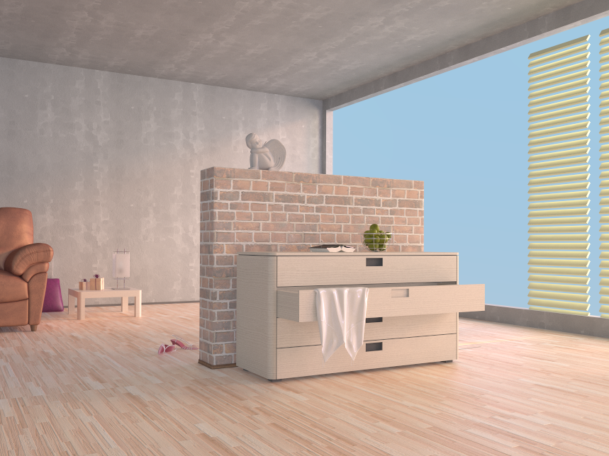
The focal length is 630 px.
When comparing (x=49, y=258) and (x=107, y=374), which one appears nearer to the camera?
(x=107, y=374)

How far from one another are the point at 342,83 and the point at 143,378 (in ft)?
16.0

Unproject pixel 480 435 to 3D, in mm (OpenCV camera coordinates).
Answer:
(598, 708, 2138)

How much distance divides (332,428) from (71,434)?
0.89m

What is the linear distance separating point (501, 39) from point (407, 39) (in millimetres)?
793

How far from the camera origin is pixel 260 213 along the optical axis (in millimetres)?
3409

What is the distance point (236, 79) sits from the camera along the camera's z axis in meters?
6.94

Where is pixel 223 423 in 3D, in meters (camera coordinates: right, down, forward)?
(-0.29, 0.71, 2.26)

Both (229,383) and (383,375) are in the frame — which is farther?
(383,375)

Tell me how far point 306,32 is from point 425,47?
1156 mm

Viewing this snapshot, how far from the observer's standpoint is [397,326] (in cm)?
328

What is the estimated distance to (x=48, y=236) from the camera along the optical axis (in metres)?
6.28

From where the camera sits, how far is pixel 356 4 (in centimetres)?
479

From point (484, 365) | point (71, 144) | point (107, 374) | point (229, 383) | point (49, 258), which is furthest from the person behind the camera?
point (71, 144)

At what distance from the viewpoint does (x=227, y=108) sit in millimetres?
7278

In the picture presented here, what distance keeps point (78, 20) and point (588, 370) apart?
4509 millimetres

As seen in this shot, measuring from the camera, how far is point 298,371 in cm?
298

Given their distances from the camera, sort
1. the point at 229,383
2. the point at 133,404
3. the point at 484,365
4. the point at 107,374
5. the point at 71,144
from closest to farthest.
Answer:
the point at 133,404
the point at 229,383
the point at 107,374
the point at 484,365
the point at 71,144

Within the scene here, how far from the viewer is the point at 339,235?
3.66 metres

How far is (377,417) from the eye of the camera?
2356mm

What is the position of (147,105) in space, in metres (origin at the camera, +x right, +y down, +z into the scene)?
(-1.71, -1.32, 6.81)

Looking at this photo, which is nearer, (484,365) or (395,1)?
(484,365)

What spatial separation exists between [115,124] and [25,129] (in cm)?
90
